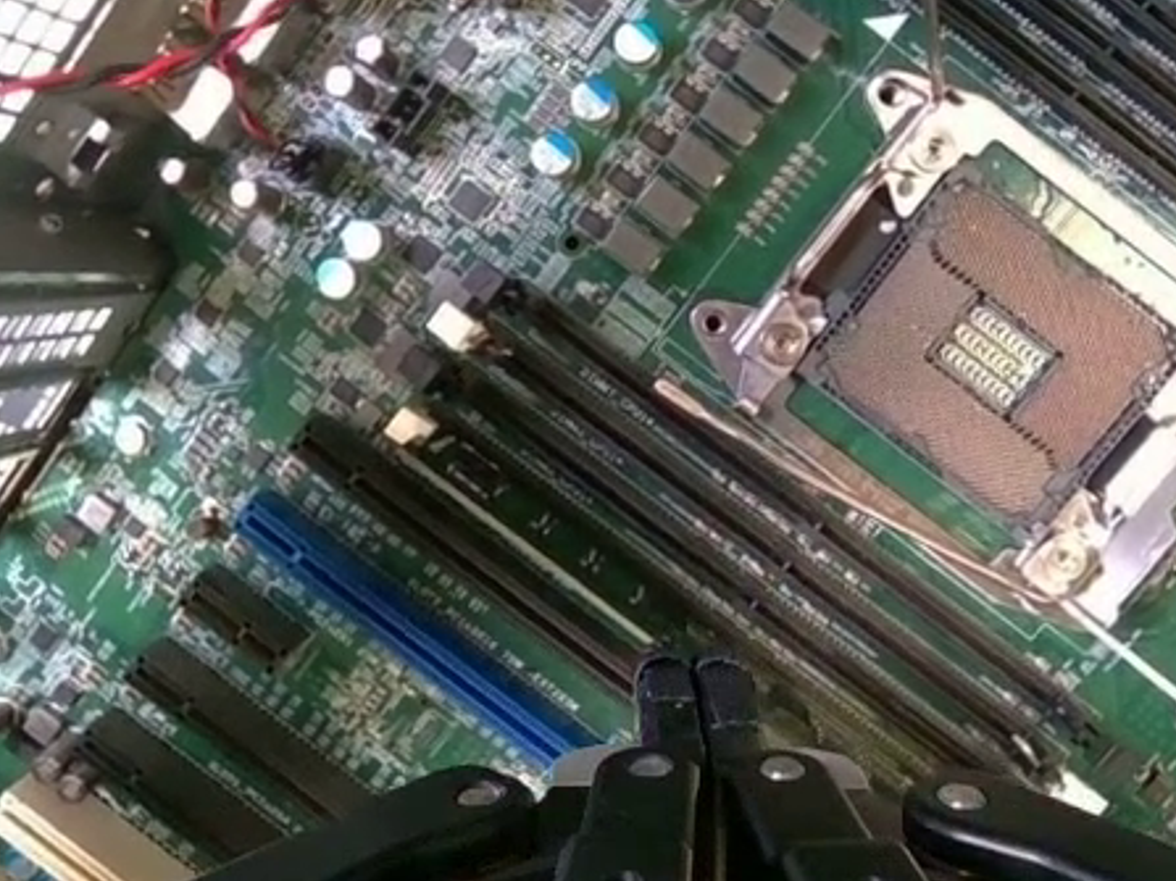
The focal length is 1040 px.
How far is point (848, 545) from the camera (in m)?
0.204
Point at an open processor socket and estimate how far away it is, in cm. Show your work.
Pixel: (998, 353)
Edge pixels: (919, 459), (1122, 197)
Apparent size = √((1122 − 919)² + (459 − 197)²) = 331 px
Real size ≈ 6.4 cm
Distance = focal length × real size / apparent size = 1040 × 6.4 / 331 = 20.1 cm
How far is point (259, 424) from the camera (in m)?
0.217
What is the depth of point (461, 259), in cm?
21.1
